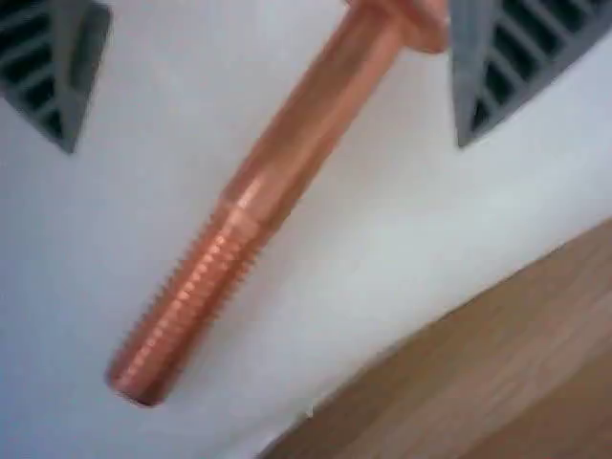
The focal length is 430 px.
measured depth of the spot at pixel 440,169 = 12.4 centimeters
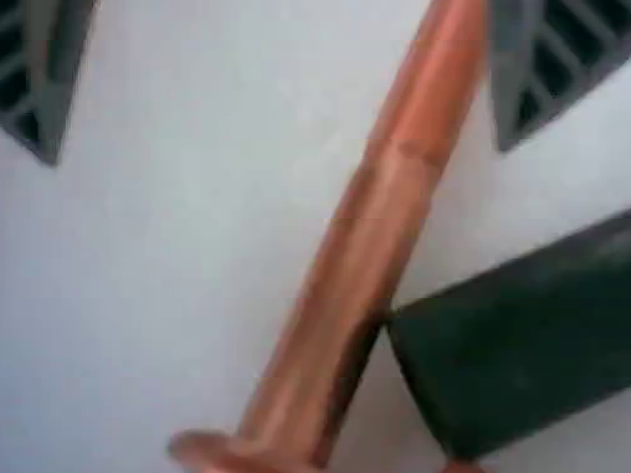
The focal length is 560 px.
measured depth of the spot at pixel 111,231 = 13.4 centimeters
